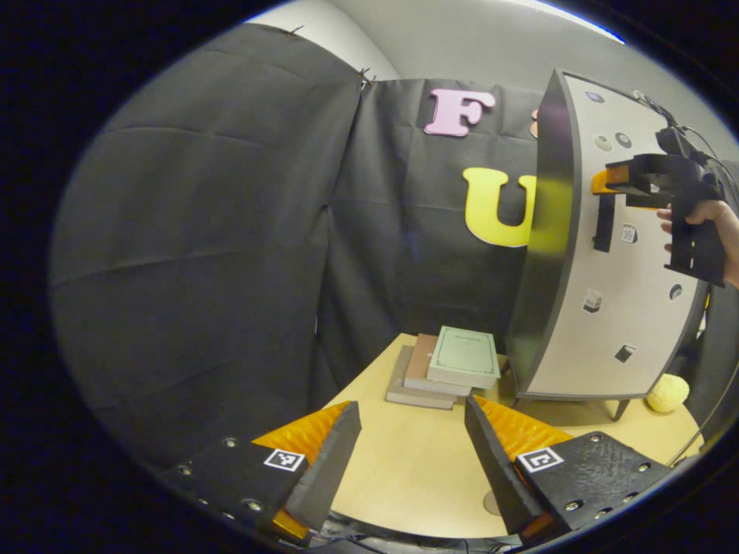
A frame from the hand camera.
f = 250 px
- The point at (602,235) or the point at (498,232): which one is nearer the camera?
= point at (602,235)
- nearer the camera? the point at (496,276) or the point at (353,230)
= point at (496,276)
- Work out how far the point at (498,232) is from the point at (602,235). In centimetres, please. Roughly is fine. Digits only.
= 57
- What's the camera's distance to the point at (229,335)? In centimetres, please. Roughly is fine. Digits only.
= 75
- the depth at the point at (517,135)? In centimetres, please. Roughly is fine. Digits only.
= 76
